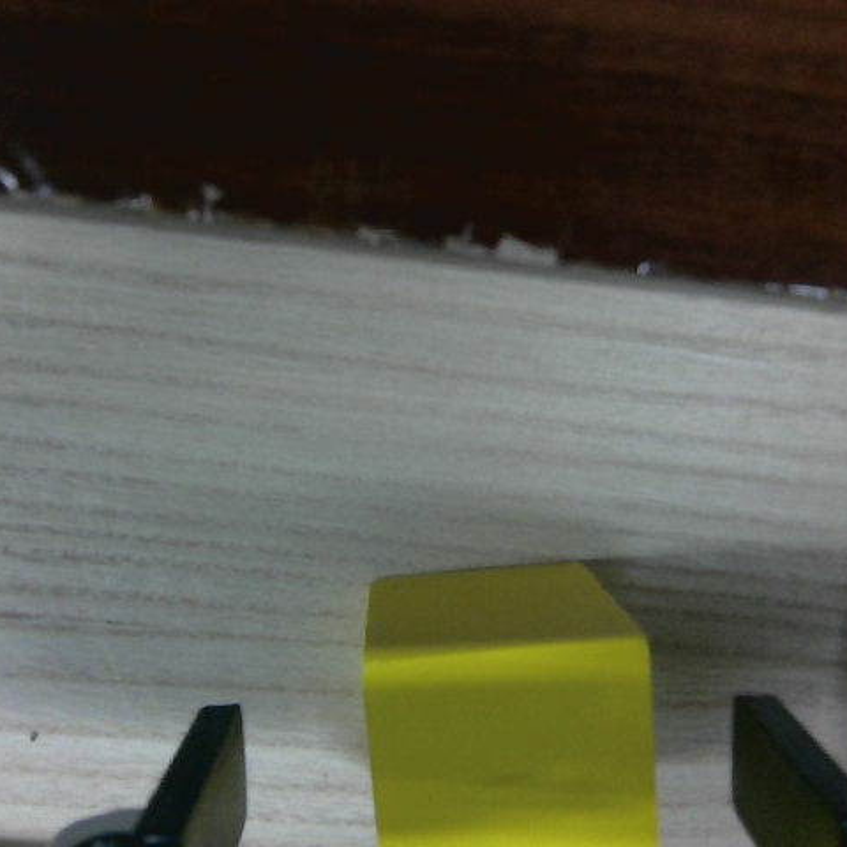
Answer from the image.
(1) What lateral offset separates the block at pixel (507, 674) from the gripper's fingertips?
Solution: 0.3 centimetres to the right
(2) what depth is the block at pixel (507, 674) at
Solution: approximately 14.6 centimetres
